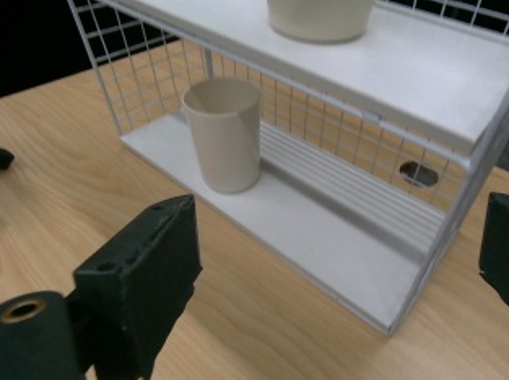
what length is the white cup at pixel 221,99
Use cm. No need to be exact.
Answer: 12 centimeters
What width must the gripper clear to close on the white cup at pixel 221,99, in cm? No need to be exact.
Answer: 6 centimeters
Of the two, the white cup at pixel 221,99 and the rack, which one is farther back?
Answer: the white cup
